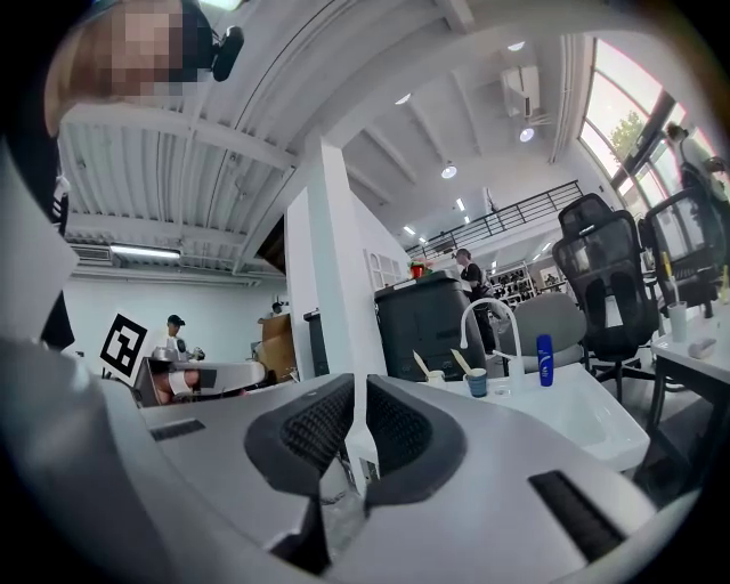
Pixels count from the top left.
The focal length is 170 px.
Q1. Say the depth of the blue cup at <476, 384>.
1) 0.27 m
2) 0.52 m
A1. 2

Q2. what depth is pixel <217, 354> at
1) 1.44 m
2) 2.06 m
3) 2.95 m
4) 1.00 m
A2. 3

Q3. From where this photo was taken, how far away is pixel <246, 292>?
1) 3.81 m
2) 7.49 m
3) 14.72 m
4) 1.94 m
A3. 1

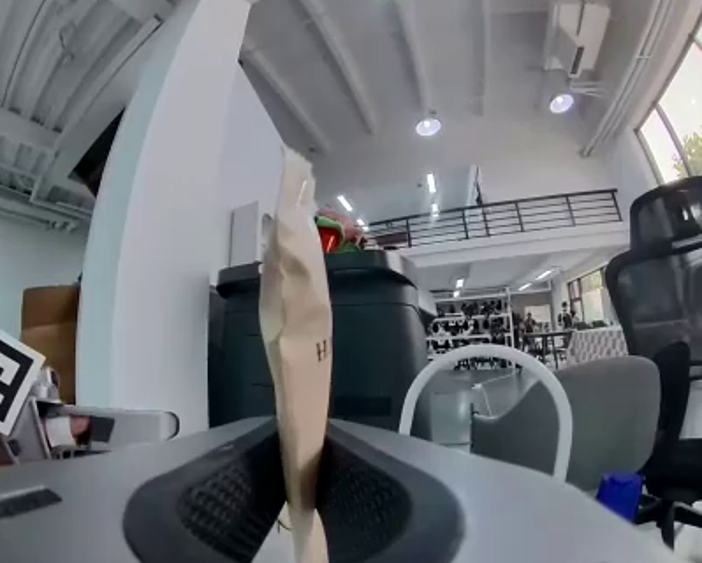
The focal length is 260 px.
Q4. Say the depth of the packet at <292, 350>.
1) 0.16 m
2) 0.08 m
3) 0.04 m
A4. 2

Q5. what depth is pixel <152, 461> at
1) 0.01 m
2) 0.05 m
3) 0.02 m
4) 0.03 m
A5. 2

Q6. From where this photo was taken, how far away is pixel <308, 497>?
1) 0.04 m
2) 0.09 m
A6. 2

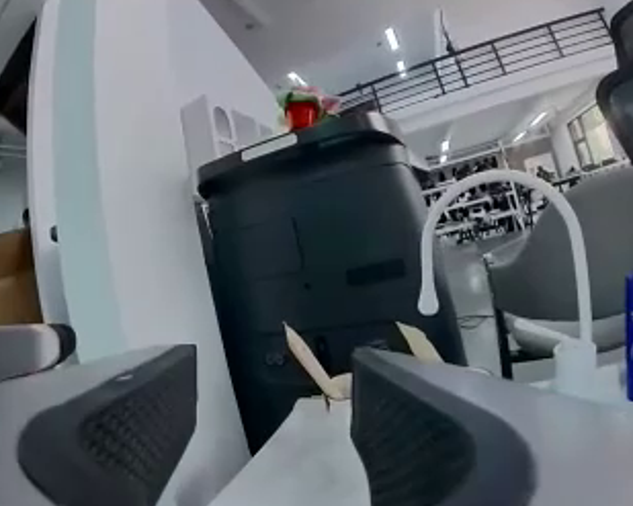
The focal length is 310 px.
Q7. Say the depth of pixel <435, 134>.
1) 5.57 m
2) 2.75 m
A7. 1

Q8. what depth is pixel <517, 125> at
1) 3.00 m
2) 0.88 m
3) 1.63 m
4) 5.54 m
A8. 4

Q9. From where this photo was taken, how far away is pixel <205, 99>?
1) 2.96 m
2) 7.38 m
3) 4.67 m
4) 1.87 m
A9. 4

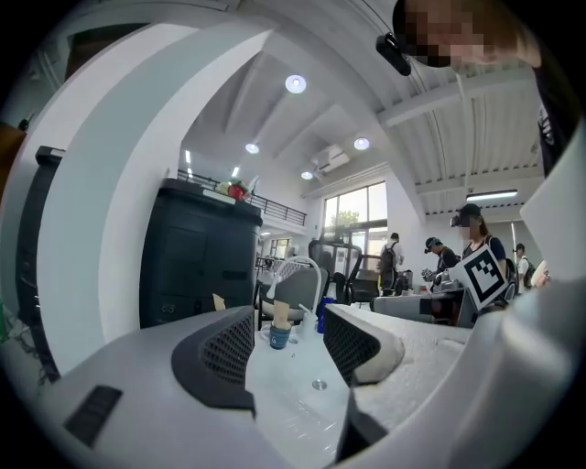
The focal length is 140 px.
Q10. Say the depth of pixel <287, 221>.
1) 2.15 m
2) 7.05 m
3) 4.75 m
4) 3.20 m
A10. 2

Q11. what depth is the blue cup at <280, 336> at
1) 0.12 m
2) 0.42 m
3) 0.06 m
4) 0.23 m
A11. 2

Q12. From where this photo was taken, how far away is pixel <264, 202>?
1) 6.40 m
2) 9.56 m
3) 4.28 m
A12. 1

